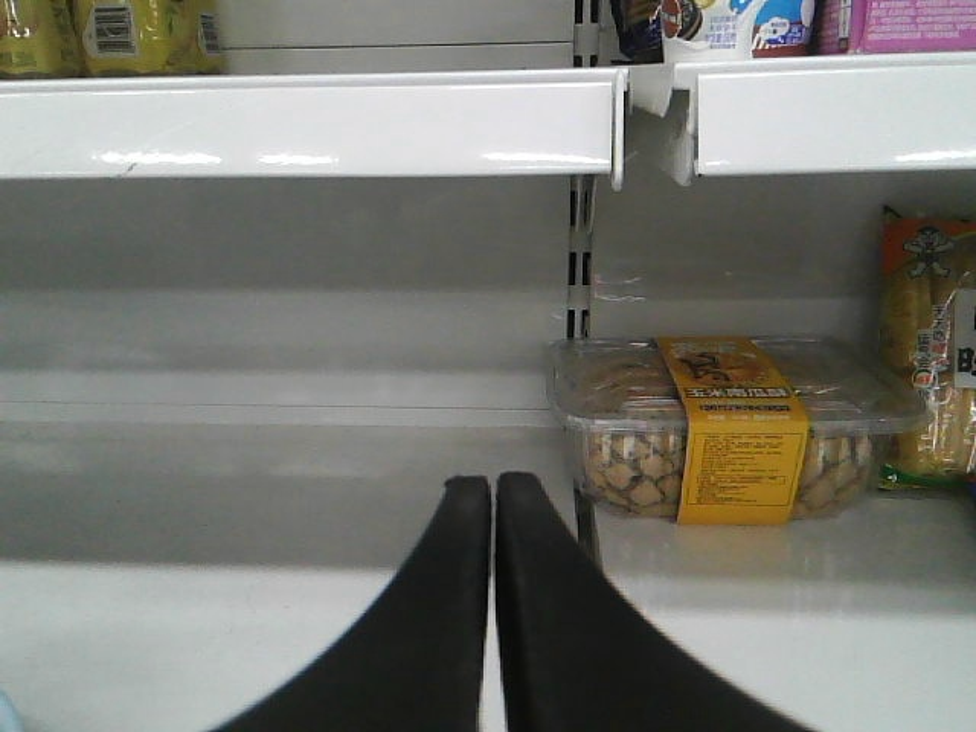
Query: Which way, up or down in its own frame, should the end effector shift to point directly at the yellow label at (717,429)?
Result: down
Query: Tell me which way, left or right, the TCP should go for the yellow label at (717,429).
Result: right
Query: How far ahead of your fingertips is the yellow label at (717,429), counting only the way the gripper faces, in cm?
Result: 31.7
